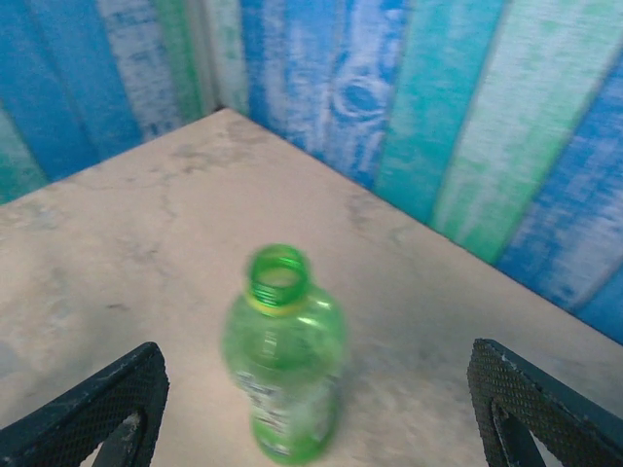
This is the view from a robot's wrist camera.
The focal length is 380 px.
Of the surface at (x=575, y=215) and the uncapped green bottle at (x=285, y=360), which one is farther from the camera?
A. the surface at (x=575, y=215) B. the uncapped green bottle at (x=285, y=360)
A. the surface at (x=575, y=215)
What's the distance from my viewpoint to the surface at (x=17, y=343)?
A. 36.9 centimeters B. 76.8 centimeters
A. 36.9 centimeters
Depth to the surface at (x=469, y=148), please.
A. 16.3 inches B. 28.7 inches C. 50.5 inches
A. 16.3 inches
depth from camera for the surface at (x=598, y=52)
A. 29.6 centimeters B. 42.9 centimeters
A. 29.6 centimeters
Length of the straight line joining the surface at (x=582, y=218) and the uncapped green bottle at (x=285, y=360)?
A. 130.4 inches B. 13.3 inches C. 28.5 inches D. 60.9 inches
B. 13.3 inches
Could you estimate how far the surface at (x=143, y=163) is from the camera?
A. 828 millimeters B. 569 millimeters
B. 569 millimeters
